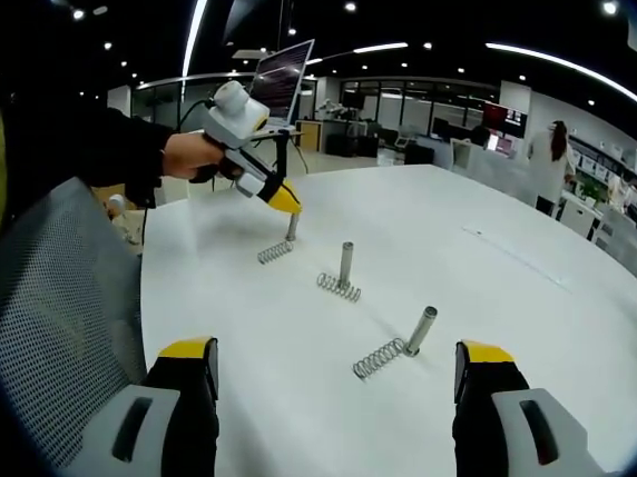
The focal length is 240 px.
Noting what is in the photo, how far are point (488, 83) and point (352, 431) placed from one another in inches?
254.09

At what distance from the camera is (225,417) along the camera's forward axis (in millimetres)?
133

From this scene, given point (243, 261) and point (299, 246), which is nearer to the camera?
point (243, 261)

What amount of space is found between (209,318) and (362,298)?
171 mm

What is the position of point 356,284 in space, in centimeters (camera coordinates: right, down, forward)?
(4.7, 5.6, 28.3)

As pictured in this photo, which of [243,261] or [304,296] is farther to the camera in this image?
[243,261]

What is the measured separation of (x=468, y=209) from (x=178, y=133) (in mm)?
664

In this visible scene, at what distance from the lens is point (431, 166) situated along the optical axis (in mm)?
1038

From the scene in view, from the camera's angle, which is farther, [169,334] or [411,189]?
[411,189]

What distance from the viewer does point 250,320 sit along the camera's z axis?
0.226 m

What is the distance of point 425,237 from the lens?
1.291 ft

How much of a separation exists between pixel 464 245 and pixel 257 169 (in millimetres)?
374

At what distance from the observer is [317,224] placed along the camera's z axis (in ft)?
1.371

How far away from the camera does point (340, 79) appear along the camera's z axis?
17.791ft

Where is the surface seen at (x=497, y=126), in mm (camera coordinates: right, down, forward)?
(2353, -1528, 2205)

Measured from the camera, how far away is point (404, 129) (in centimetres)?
498.4

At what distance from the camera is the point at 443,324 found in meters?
0.223

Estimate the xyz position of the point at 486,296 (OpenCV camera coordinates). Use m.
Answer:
(0.229, 0.080, 0.257)

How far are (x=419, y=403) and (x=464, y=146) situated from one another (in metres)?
2.630

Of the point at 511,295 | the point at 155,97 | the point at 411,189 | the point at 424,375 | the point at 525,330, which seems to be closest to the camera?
the point at 424,375

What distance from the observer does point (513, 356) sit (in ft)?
0.550

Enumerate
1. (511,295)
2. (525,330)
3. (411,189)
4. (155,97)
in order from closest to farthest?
(525,330)
(511,295)
(411,189)
(155,97)

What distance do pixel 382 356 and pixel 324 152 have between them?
5019 millimetres
